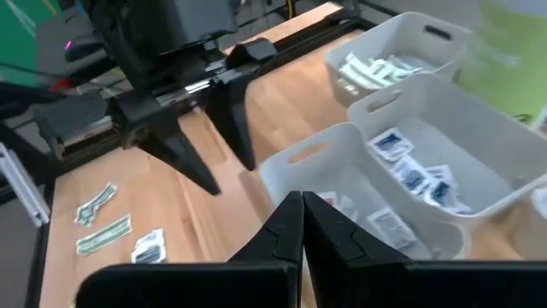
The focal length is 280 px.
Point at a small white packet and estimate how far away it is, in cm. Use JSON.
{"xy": [386, 222], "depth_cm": 33.4}
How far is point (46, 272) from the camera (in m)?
0.404
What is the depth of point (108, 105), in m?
0.169
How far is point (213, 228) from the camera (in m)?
0.391
